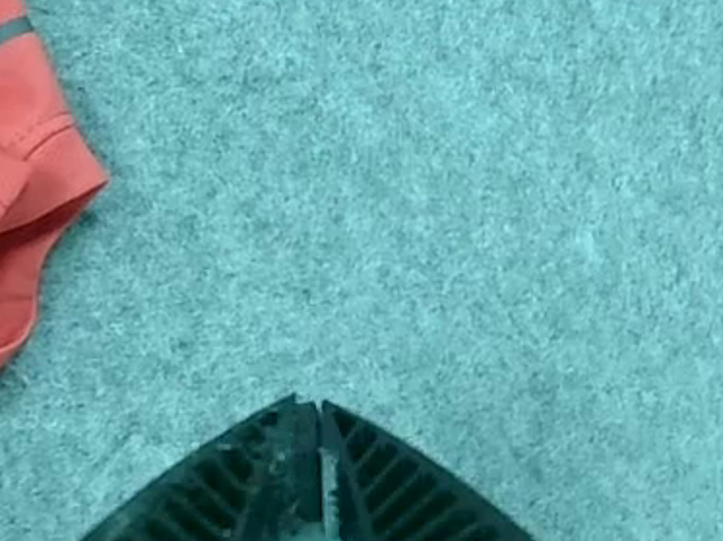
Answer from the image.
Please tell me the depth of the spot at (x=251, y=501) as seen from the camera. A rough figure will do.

around 11 centimetres

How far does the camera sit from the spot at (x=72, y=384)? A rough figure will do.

around 26 centimetres

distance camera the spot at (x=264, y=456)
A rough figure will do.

around 12 centimetres

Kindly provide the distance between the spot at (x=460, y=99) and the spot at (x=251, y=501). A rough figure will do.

around 21 centimetres

